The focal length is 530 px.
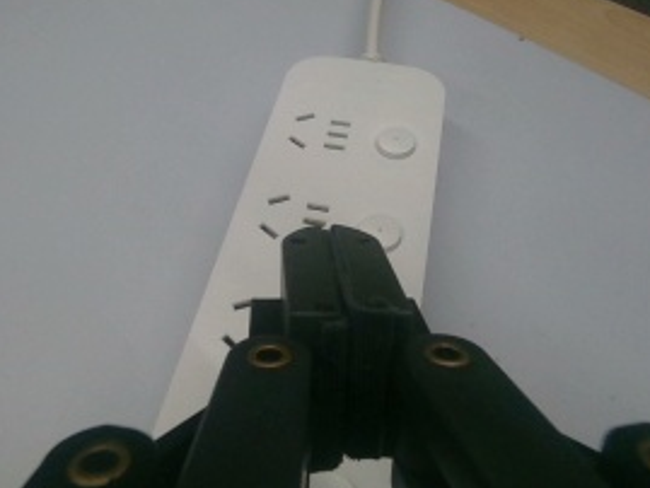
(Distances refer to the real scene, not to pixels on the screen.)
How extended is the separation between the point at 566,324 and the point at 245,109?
16.8cm

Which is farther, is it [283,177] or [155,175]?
[155,175]

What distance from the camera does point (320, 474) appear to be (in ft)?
0.440

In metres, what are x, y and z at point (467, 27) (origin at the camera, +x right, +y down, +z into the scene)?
(0.077, -0.119, 0.295)

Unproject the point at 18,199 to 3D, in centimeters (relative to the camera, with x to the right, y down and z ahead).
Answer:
(-13.6, -2.0, 21.9)

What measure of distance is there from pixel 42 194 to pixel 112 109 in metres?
0.058

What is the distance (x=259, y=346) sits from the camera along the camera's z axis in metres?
0.073

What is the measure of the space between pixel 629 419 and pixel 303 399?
0.162m

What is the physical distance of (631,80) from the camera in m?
0.300

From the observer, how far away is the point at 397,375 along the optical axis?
0.074 meters

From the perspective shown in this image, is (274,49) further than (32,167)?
Yes

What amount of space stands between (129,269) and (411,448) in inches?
6.30

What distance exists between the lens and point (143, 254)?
20.7 cm

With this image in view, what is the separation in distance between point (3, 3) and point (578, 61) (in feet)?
1.117

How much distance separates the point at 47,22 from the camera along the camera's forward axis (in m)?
0.289

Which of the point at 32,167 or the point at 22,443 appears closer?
the point at 22,443

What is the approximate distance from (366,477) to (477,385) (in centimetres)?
8.0

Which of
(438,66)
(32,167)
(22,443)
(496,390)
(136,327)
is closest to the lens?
(496,390)

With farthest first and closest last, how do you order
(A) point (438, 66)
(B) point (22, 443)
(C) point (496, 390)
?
(A) point (438, 66), (B) point (22, 443), (C) point (496, 390)

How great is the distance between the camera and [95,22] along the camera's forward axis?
0.291 meters

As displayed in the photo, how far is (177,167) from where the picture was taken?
0.233 meters

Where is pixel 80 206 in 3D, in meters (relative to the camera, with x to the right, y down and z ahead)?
(-0.106, -0.016, 0.219)

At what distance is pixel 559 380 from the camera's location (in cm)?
18.9
